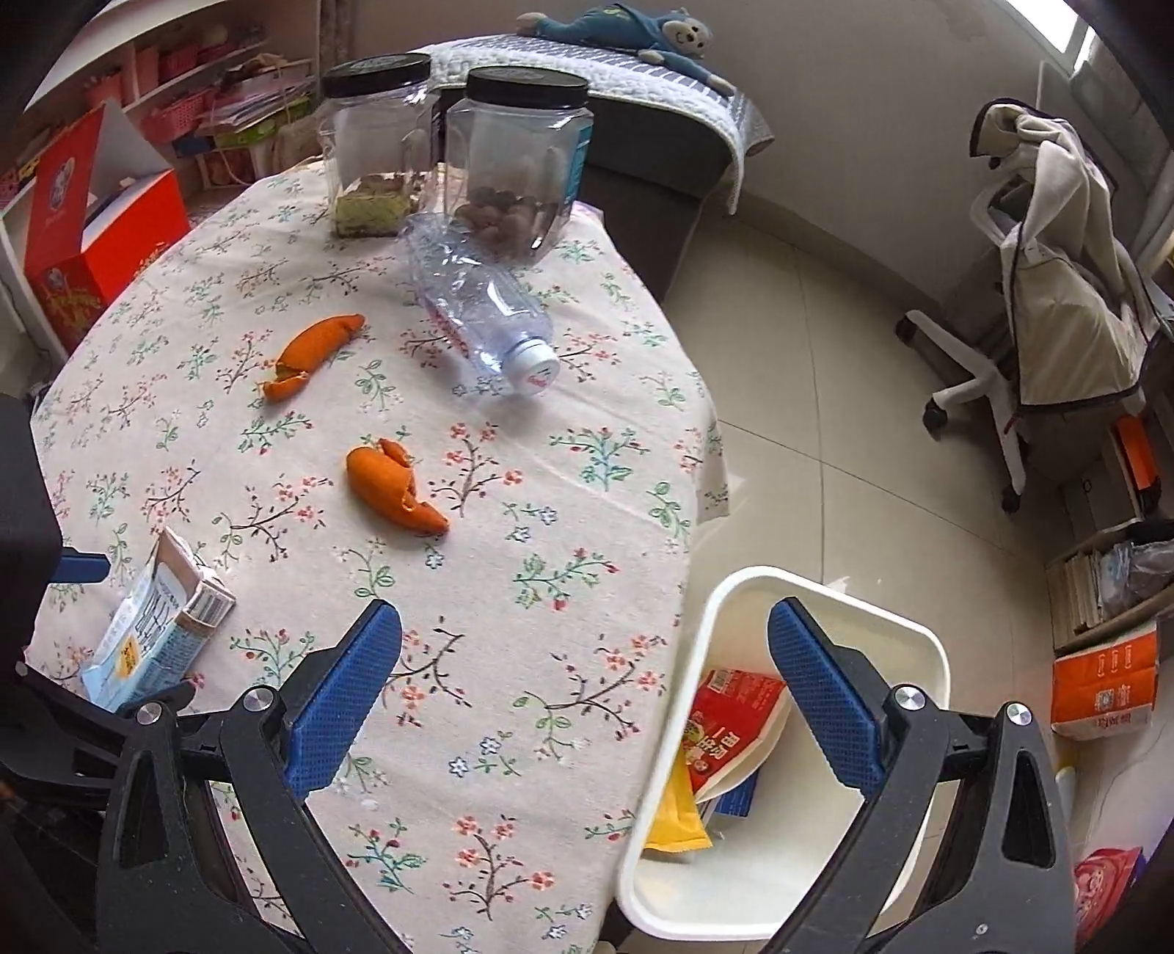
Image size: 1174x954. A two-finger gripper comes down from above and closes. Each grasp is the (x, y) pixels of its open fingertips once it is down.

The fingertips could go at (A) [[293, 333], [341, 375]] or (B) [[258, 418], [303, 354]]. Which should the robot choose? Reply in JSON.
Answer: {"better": "A", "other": "finger_hits_object"}

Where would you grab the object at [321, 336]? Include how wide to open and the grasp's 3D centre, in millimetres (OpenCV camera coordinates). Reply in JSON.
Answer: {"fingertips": [[283, 339], [345, 373]], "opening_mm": 69, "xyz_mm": [-184, -84, 255]}

